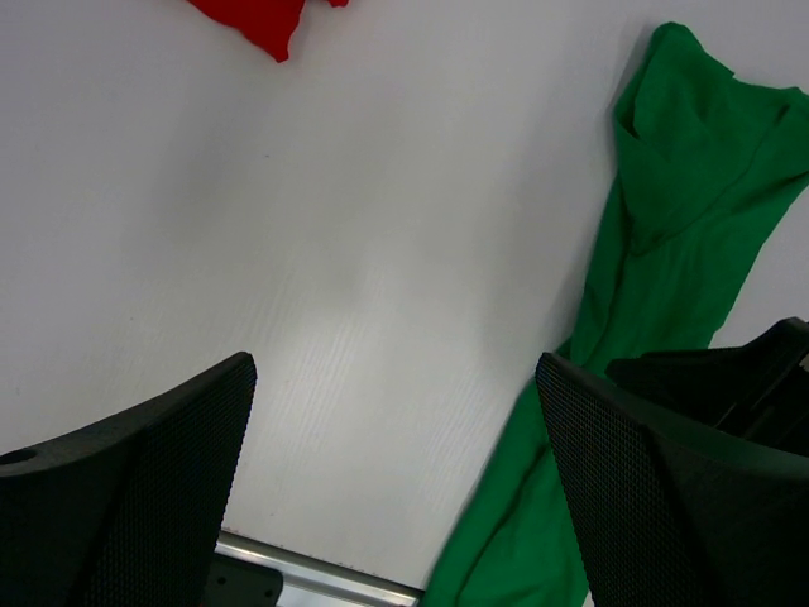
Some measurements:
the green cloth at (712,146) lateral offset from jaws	right 0.274 metres
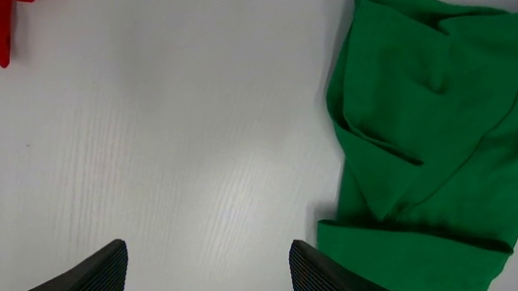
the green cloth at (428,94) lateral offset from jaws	right 0.163 metres
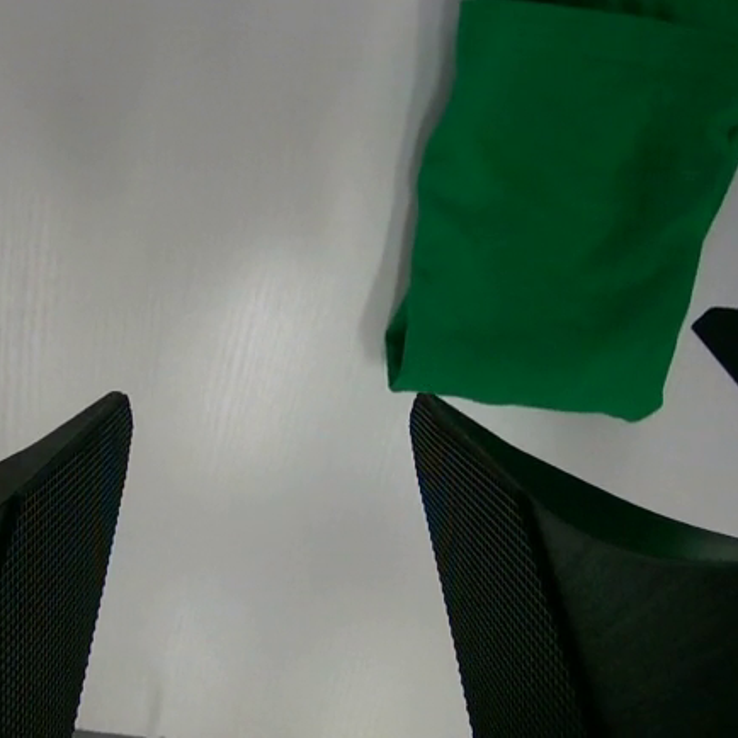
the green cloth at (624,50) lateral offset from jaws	right 0.165 metres
